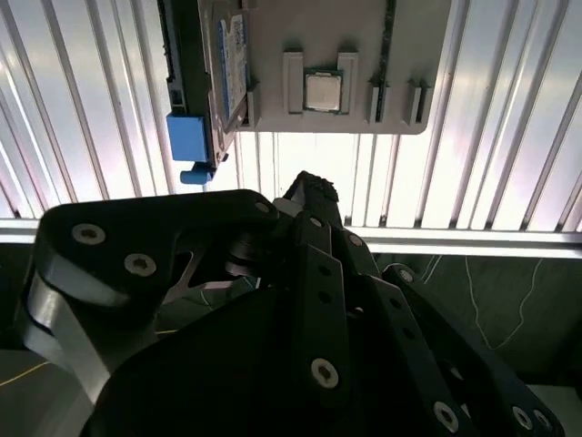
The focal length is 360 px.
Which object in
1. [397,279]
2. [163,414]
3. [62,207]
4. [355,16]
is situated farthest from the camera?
[355,16]

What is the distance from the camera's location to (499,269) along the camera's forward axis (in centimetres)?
148.8

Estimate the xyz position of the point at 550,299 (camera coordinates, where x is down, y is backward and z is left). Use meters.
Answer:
(0.362, -1.553, -1.138)

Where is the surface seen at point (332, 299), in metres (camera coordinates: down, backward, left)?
(0.019, -0.084, -0.010)

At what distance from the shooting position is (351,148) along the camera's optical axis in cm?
37.0

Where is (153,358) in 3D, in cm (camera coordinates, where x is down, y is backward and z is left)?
(2.4, -6.1, 2.3)

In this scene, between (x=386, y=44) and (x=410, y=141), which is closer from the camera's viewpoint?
(x=386, y=44)

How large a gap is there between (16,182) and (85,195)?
79 millimetres

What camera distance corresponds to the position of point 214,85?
200 millimetres

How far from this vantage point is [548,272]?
148.0 cm

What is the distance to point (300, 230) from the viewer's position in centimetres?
11.2

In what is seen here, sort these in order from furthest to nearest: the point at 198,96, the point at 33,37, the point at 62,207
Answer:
the point at 33,37
the point at 198,96
the point at 62,207

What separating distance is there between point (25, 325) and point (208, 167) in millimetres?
147

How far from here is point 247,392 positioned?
6.2 cm

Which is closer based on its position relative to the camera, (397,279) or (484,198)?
(397,279)

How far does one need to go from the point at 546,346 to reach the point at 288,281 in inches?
83.54

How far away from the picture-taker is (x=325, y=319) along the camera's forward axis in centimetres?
7.7

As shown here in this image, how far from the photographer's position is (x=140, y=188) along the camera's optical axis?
0.410m

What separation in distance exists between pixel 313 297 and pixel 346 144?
306mm

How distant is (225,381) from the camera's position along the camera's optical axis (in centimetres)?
6.2

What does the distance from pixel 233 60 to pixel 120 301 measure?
221 mm

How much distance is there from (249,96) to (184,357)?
0.271 metres

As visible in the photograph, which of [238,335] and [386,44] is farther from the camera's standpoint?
[386,44]
